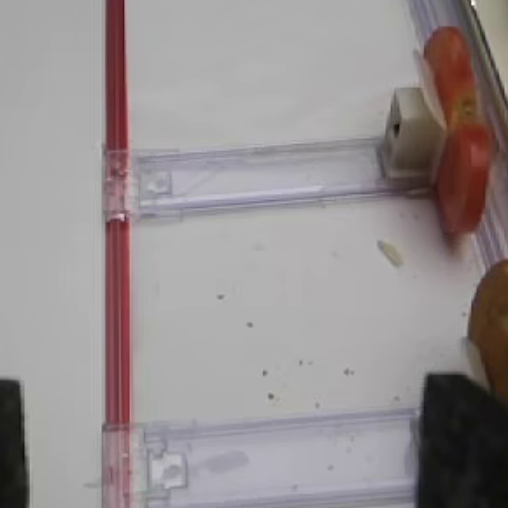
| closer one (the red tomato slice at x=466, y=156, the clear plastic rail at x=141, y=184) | The red tomato slice |
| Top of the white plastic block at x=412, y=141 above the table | 46 millimetres |
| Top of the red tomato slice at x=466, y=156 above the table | 57 millimetres |
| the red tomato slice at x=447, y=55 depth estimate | 368 millimetres |
